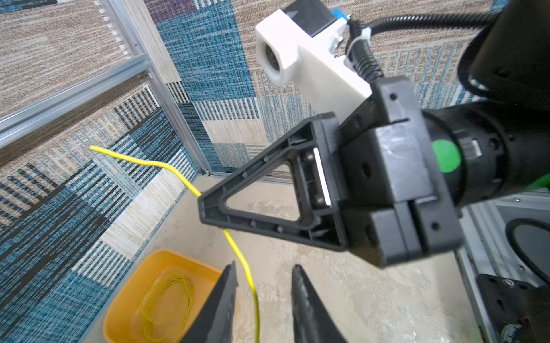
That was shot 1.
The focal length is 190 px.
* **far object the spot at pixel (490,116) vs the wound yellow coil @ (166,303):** wound yellow coil @ (166,303)
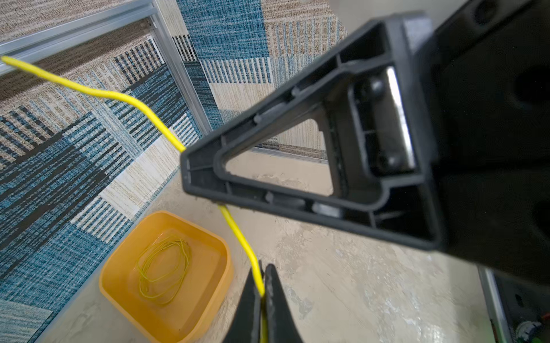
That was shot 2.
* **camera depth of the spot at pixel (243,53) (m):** 0.47
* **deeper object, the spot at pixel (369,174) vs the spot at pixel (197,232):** spot at pixel (197,232)
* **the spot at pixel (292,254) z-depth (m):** 0.39
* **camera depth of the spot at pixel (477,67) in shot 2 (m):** 0.05
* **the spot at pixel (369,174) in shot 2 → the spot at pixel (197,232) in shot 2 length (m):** 0.41
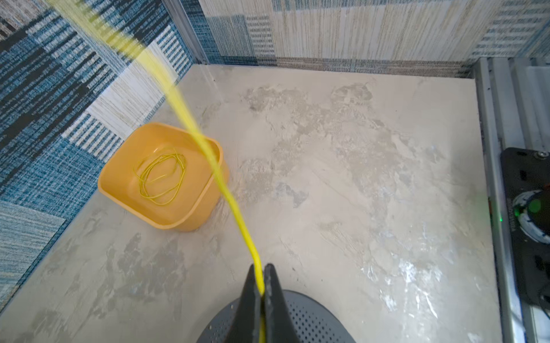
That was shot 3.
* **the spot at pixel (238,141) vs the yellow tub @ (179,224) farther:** spot at pixel (238,141)
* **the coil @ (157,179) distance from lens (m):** 0.42
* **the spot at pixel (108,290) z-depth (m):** 0.33
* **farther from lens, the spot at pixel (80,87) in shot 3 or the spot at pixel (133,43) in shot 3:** spot at pixel (133,43) in shot 3
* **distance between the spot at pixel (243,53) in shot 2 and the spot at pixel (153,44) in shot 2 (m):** 0.25
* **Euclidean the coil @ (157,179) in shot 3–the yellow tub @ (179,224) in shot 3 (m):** 0.18
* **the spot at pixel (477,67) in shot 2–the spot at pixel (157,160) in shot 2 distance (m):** 0.65
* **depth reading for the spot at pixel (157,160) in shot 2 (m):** 0.58
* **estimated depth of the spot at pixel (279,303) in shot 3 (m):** 0.07
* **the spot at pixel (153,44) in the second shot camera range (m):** 0.52
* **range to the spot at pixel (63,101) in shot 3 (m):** 0.41
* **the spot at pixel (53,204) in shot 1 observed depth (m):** 0.39
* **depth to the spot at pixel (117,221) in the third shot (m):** 0.40
